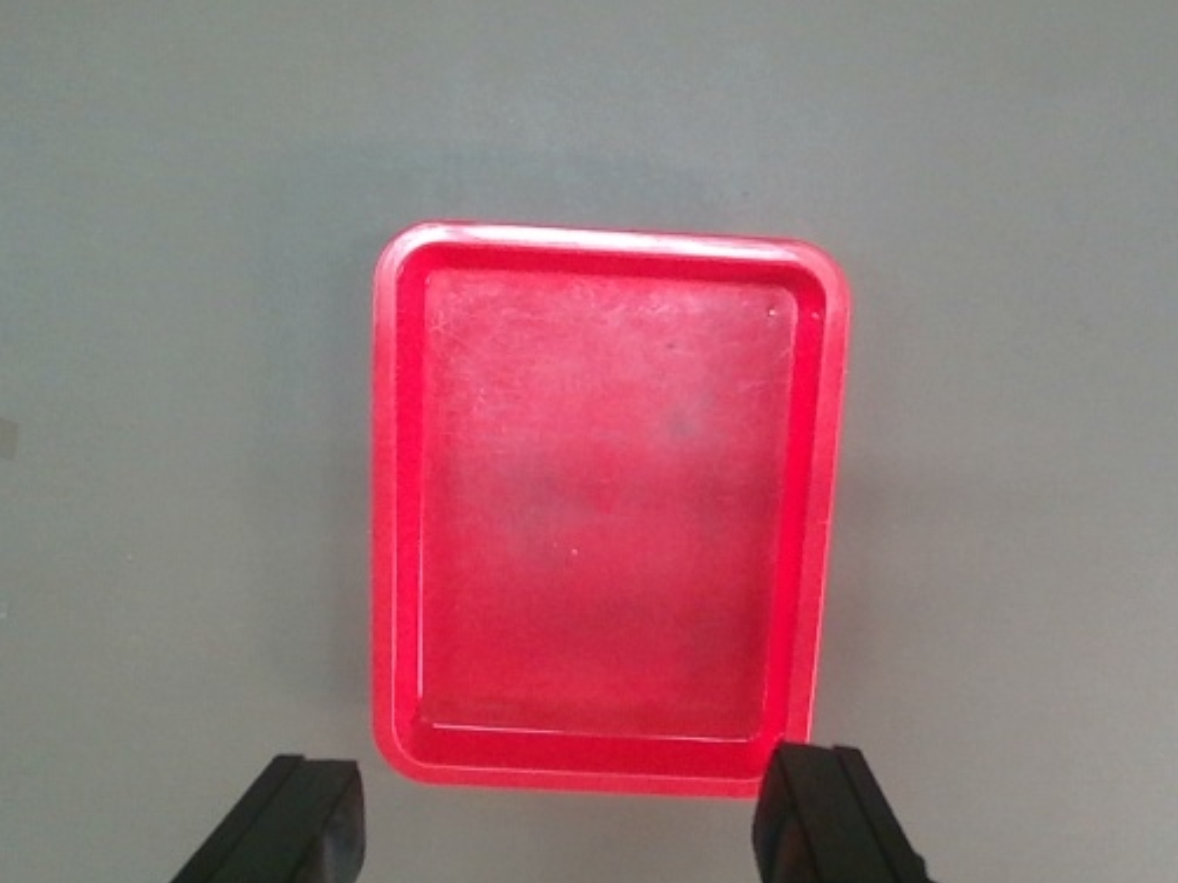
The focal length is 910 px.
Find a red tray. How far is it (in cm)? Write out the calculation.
Location: (606, 407)
Edge pixels: (586, 787), (614, 234)
Size in the image = sqrt((614 - 586)^2 + (787 - 234)^2) = 554 px
Physical size: about 32.9 cm
Distance from the camera = focal length * physical size / size in the image = 910 * 32.9 / 554 = 54.0 cm
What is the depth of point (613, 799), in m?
0.587
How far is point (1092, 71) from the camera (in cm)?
50.8
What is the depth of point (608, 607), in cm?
56.2
